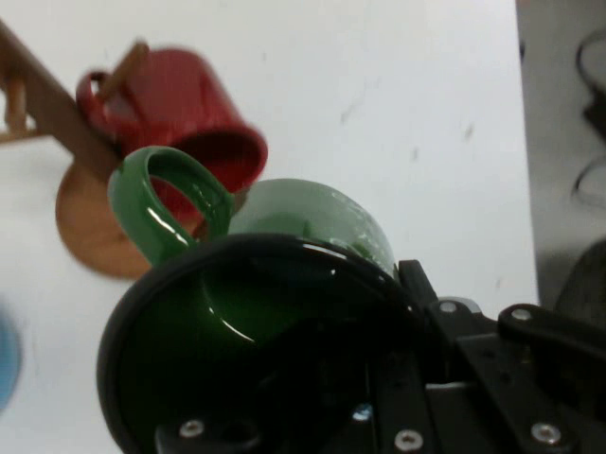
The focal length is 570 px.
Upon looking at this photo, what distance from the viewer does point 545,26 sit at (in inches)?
56.79

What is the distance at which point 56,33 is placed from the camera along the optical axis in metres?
0.554

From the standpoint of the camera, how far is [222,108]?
0.372 metres

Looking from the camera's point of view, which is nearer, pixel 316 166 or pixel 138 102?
pixel 138 102

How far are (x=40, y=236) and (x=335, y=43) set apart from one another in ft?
0.994

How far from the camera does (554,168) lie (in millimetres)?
1330

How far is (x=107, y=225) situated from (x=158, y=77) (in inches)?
5.56

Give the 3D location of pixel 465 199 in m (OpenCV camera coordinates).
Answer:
(0.125, -0.021, 0.445)

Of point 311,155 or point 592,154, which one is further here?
point 592,154

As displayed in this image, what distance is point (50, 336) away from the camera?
44.7 cm

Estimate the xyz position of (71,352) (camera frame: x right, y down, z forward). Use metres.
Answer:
(-0.177, 0.096, 0.440)

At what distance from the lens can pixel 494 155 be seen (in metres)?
0.455

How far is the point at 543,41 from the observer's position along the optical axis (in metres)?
1.430

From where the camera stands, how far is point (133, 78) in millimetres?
364

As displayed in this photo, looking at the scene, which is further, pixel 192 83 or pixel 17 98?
pixel 192 83

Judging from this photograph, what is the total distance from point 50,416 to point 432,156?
352 millimetres

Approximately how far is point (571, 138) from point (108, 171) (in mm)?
1231
